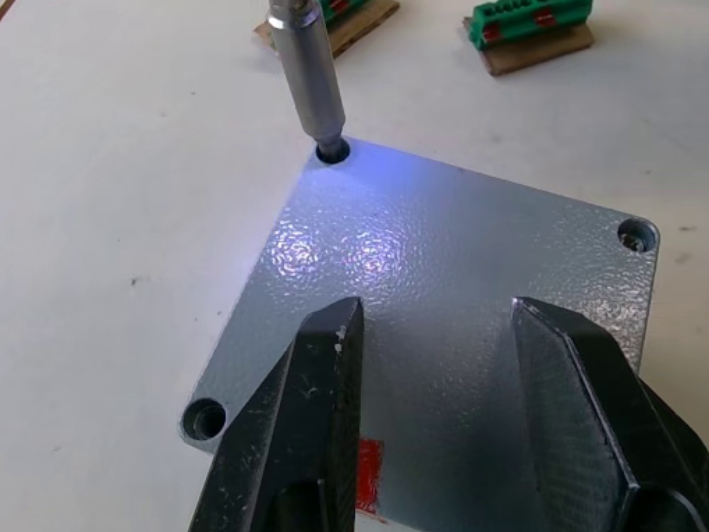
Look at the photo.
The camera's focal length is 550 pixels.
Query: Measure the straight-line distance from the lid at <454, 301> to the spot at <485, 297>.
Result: 0.6 centimeters
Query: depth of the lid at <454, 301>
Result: 10.6 centimeters
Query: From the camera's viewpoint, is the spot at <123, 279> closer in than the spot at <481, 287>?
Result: Nope
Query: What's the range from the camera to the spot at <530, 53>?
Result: 20.2 centimeters
